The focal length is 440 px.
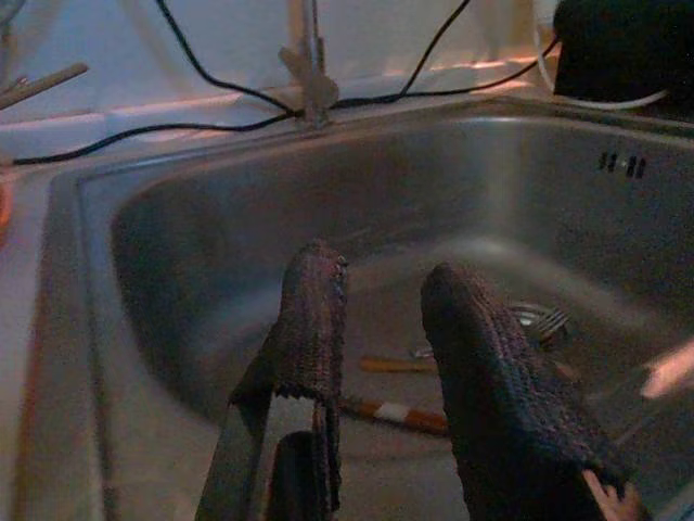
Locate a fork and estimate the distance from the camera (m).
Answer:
[545, 321], 0.471 m

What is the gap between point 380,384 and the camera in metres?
0.39

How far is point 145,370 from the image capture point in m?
0.17

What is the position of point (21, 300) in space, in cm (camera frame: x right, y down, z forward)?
(-16.1, 1.6, 21.1)

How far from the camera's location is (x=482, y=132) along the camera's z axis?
1.684 feet

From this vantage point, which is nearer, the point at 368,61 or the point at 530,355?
the point at 530,355

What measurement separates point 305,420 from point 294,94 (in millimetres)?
480

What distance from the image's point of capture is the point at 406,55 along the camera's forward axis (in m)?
0.56

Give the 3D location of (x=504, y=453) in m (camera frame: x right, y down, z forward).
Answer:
(0.022, 0.026, 0.062)

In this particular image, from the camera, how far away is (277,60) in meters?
0.47

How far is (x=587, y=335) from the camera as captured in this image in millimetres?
446

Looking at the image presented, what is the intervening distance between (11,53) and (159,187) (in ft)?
0.56

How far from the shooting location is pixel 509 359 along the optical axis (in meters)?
0.07

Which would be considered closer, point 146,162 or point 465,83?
point 146,162

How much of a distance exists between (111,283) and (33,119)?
0.28 metres

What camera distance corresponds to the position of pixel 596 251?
0.47m

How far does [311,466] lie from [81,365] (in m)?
0.14

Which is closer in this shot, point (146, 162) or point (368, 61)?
point (146, 162)
